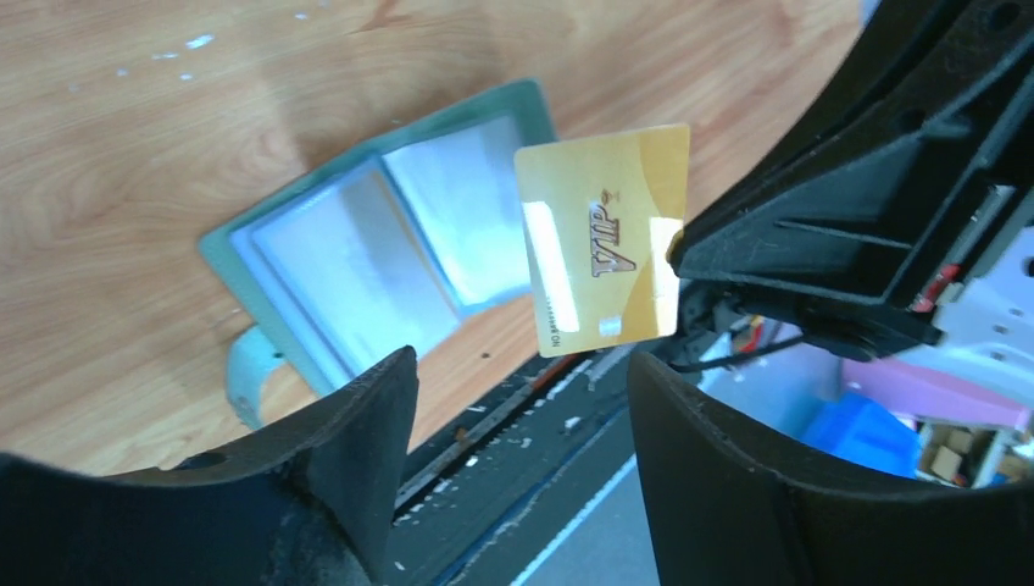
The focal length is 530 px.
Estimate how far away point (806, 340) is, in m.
0.421
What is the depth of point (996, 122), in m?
0.149
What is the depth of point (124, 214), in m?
0.182
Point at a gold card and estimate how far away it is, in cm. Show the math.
Pixel: (601, 183)
Edges: (529, 251), (678, 231)
Apparent size = sqrt((678 - 529)**2 + (251 - 231)**2) = 150 px
Physical size ~ 5.0 cm
Distance from the camera = focal length * physical size / apparent size = 530 * 5.0 / 150 = 17.7 cm
